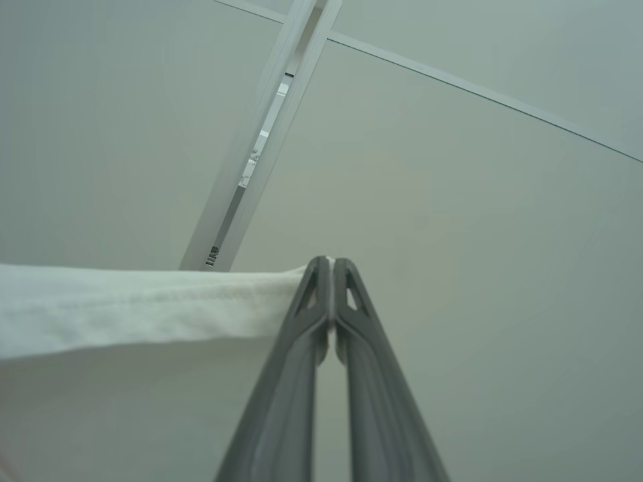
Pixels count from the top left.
The picture puts the spot at pixel [471, 115] at a depth of 63 cm.
The distance between the lens and the spot at pixel [382, 118] is 64 cm.
A straight line from the spot at pixel [155, 177] to the spot at pixel [593, 173] would be 85 cm long.
Seen from the camera, the spot at pixel [593, 173] lies at a depth of 63 cm.
The camera depth at the spot at pixel [347, 181] is 61 cm.
By my estimate, the spot at pixel [155, 177] is 64 cm from the camera.
